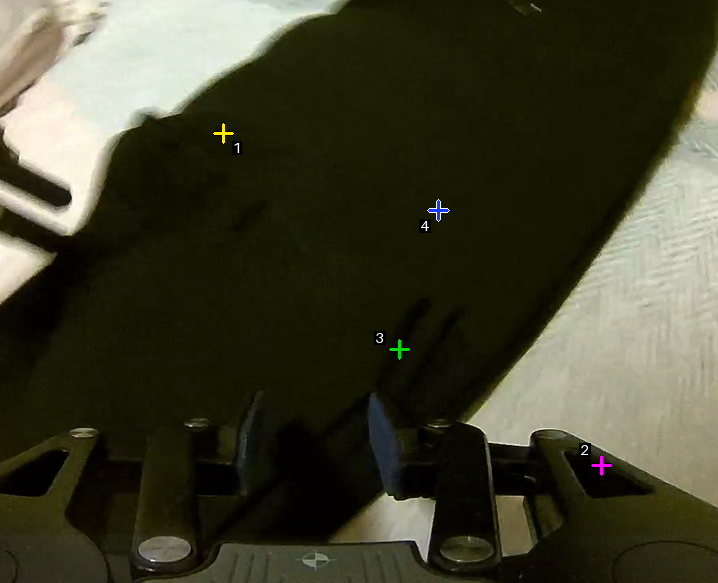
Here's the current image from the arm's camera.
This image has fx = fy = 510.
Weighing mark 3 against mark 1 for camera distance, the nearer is mark 3.
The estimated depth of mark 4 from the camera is 25cm.
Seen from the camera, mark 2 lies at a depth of 8cm.
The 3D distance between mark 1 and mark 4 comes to 15cm.
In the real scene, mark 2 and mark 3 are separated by 14cm, point to point.
